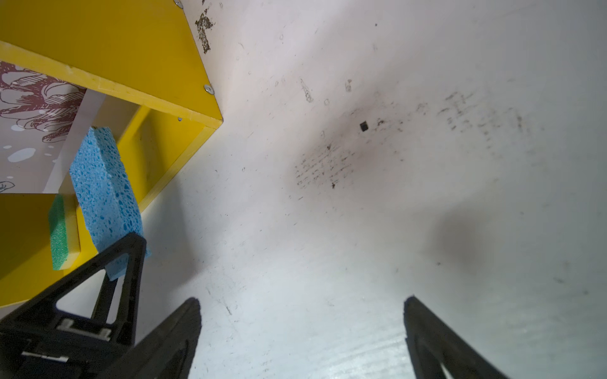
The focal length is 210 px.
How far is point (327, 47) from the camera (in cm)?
15.5
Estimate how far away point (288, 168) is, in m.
0.169
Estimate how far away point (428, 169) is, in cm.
12.0
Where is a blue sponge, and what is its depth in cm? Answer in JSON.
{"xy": [102, 184], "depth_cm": 18.9}
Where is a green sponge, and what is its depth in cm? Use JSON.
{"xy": [62, 213], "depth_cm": 38.4}
